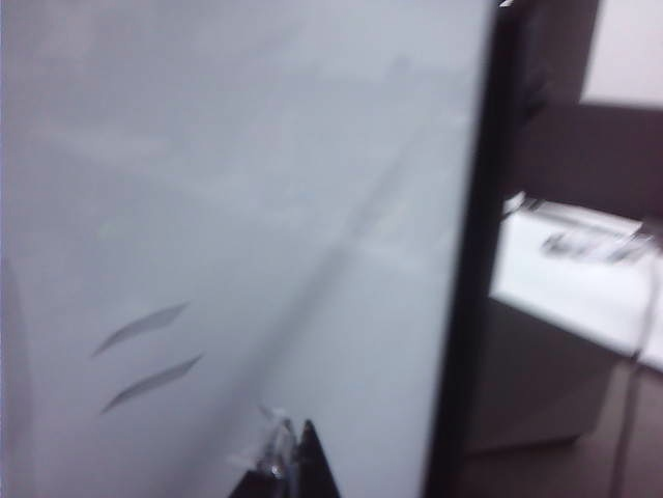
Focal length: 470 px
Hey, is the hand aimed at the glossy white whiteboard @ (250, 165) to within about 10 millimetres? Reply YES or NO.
NO
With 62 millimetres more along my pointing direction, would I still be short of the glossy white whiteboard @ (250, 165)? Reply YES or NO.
YES
